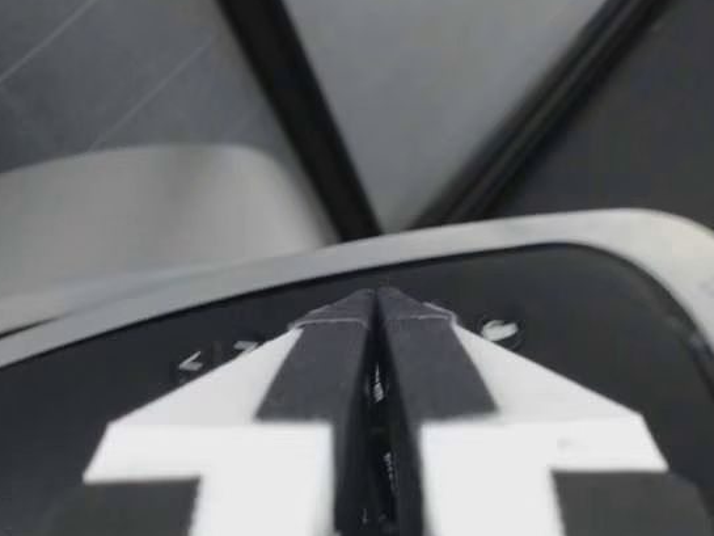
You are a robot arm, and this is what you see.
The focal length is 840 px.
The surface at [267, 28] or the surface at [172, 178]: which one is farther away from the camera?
surface at [267, 28]
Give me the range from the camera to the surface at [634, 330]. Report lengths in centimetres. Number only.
17.2
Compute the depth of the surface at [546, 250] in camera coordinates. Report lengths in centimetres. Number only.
18.7
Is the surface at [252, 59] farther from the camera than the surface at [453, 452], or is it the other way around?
surface at [252, 59]
